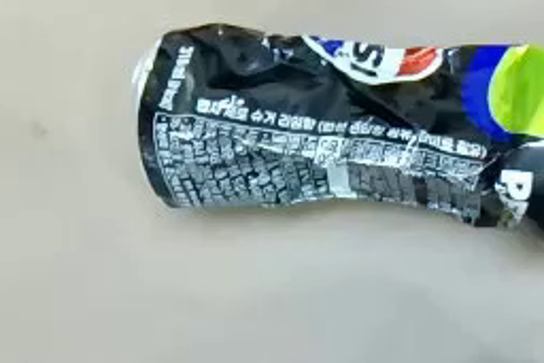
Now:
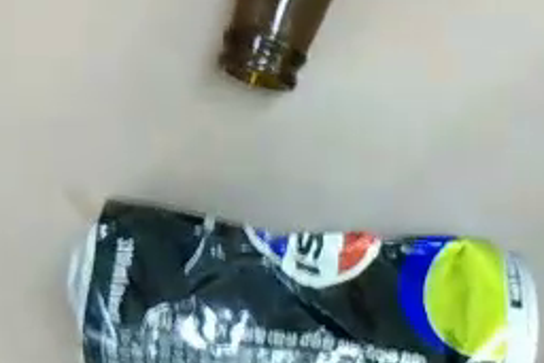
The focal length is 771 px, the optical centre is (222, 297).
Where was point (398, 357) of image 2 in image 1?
[455, 145]
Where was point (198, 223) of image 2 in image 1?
[256, 38]
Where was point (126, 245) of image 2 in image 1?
[185, 51]
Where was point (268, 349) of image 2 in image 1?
[317, 135]
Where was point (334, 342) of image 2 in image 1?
[385, 128]
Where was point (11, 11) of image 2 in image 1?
out of view
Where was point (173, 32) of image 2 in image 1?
out of view
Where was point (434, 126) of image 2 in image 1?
out of view
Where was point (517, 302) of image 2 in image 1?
out of view
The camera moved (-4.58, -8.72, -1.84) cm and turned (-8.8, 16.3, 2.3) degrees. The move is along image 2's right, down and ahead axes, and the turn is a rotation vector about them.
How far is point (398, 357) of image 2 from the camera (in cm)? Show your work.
Match in image 1: (455, 145)
Lens distortion: too large to triangulate
Depth ≈ 20.8 cm
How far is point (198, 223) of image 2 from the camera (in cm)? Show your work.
Match in image 1: (256, 38)
Lens distortion: too large to triangulate
Depth ≈ 21.2 cm
